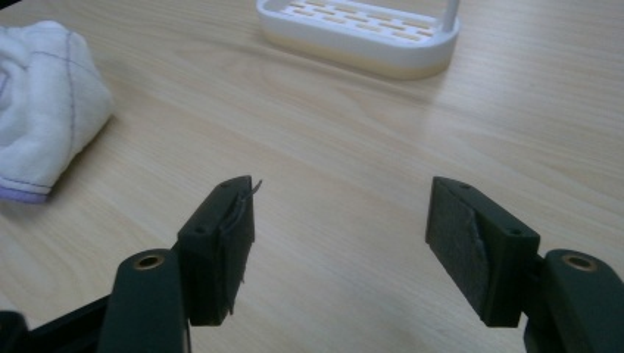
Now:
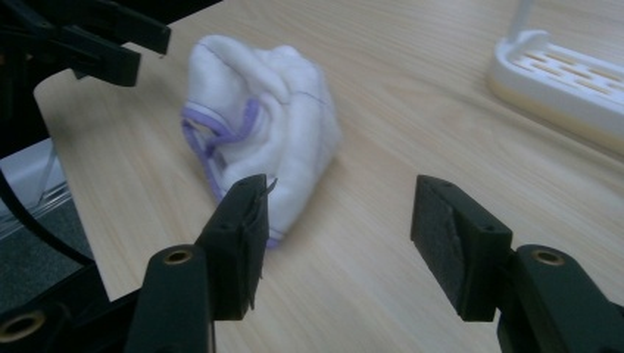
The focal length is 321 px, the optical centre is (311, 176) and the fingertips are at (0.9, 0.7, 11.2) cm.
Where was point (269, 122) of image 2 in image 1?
[10, 86]
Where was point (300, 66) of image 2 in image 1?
[46, 31]
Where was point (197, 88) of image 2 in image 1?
out of view
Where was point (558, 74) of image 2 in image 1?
[311, 14]
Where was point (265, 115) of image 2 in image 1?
[7, 80]
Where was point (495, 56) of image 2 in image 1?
[256, 7]
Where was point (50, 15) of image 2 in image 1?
out of view
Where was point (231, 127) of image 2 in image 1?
out of view
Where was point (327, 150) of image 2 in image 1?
[87, 105]
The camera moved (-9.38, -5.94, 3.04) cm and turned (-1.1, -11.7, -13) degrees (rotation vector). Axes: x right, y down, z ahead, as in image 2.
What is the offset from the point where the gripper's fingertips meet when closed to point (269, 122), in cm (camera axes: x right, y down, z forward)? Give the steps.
Same point in image 1: (10, 86)
Lens distortion: small
With the camera's turn undone = (10, 86) rotated by (1.1, 11.7, 13) degrees = (136, 42)
Parallax in x = 136 − 269 = -133 px
Pixels from centre = 136 − 311 = -175 px
Depth = (focal length × move right − pixels from centre × move ahead) / parallax = (321 × (-9.38) − (-175) × 3.04) / (-133) = (-3010.98 − (-532)) / (-133) = -2478.98 / (-133) = 18.6 cm
Right of the camera = (x − centre x) × depth / focal length = (269 − 311) × 18.6 / 321 = -2.4 cm
Down from the camera = (y − centre y) × depth / focal length = (122 − 176) × 18.6 / 321 = -3.1 cm
From the fingertips = (right, down, depth) − fingertips = (-2.4, -3.1, 18.6) − (0.9, 0.7, 11.2) = (-3.3, -3.8, 7.4) cm
Between the fingers? no
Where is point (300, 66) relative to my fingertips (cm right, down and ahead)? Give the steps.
Same point in image 1: (46, 31)
Lens distortion: small
With the camera's turn undone = (46, 31) rotated by (1.1, 11.7, 13) degrees = (173, -2)
Parallax in x = 173 − 300 = -127 px
Pixels from centre = 173 − 311 = -138 px
Depth = (focal length × move right − pixels from centre × move ahead) / parallax = (321 × (-9.38) − (-138) × 3.04) / (-127) = (-3010.98 − (-419.52)) / (-127) = -2591.46 / (-127) = 20.4 cm
Right of the camera = (x − centre x) × depth / focal length = (300 − 311) × 20.4 / 321 = -0.7 cm
Down from the camera = (y − centre y) × depth / focal length = (66 − 176) × 20.4 / 321 = -7.0 cm
From the fingertips = (right, down, depth) − fingertips = (-0.7, -7.0, 20.4) − (0.9, 0.7, 11.2) = (-1.6, -7.7, 9.2) cm
Between the fingers? no
